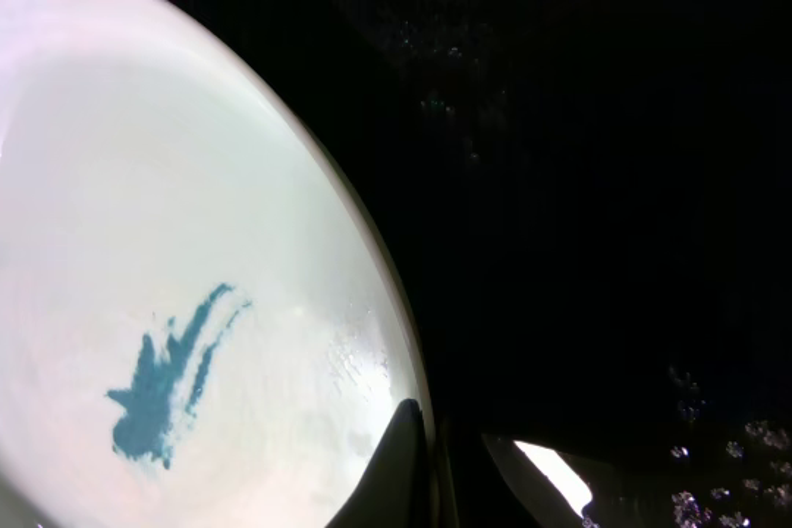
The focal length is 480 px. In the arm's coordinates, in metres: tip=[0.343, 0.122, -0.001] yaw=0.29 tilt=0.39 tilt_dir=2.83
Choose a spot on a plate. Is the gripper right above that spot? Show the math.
Plate: at (173, 251)
Where the gripper would land: (429, 416)
Error right in the image ≈ -0.062 m
Error up in the image ≈ 0.032 m
Image right, in the arm's axes = (cos(yaw), sin(yaw)) = (cos(0.29), sin(0.29)) = (0.958, 0.286)
Image up, in the arm's axes = (-sin(yaw), cos(yaw)) = (-0.286, 0.958)
Move = error right × image right + error up × image up = -0.062 × (0.958, 0.286) + 0.032 × (-0.286, 0.958) = (-0.069, 0.013) m
Target = tip + move = (0.343, 0.122) + (-0.069, 0.013) = (0.274, 0.135) m
Distance to move = √((-0.069)² + 0.013²) = 0.070 m
Lined up (within 0.02 m)? 0.070 ≥ 0.02, so no
